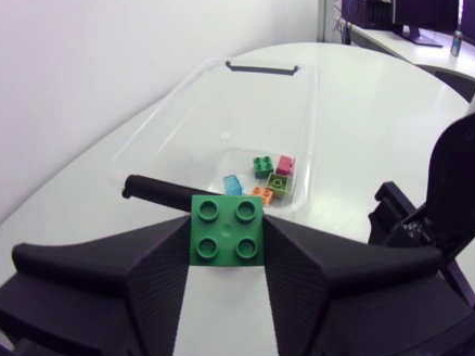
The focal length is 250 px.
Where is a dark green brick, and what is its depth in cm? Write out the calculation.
Location: (228, 228)
Edges: (226, 195), (226, 266)
Apparent size = 266 − 195 = 71 px
Physical size ≈ 3.0 cm
Distance = focal length × physical size ÷ apparent size = 250 × 3.0 ÷ 71 = 10.6 cm
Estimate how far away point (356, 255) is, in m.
0.049
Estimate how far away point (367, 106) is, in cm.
55.6
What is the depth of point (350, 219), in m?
0.339
